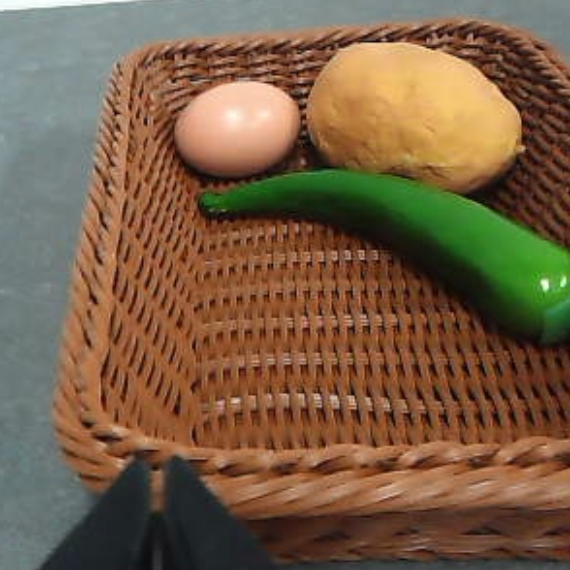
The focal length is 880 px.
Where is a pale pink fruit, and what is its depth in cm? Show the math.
Pixel: (235, 128)
Edges: (175, 130), (299, 130)
Size in pixels = 299 − 175 = 124 px
Physical size ≈ 5.6 cm
Depth = focal length × physical size ÷ size in pixels = 880 × 5.6 ÷ 124 = 39.7 cm
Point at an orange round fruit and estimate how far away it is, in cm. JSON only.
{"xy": [413, 115], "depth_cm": 35.4}
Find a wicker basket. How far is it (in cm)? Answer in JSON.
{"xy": [163, 293], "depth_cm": 31.1}
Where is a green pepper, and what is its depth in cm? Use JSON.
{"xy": [435, 239], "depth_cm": 31.8}
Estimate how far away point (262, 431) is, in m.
0.280
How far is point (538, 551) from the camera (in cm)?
23.9
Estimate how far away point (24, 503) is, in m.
0.271
